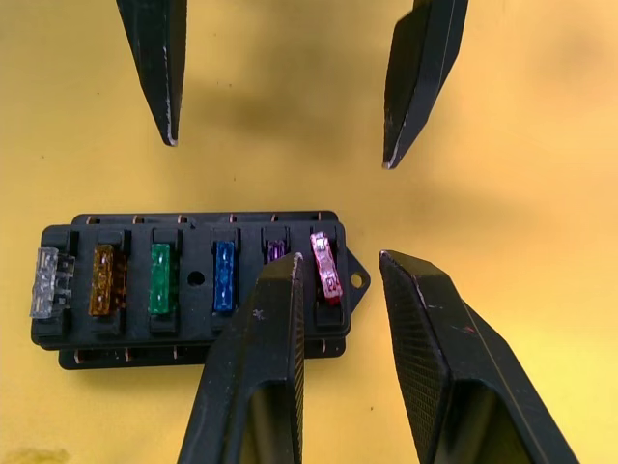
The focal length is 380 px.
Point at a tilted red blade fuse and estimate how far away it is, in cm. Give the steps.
Position in the image: (324, 267)
Edge pixels: (316, 233), (336, 303)
Apparent span = sqrt((336 - 316)**2 + (303 - 233)**2) = 73 px
True span ~ 2.3 cm
Depth = focal length * true span / apparent span = 380 * 2.3 / 73 = 12.0 cm
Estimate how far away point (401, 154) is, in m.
0.126
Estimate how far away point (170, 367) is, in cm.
13.5
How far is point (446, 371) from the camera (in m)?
0.060
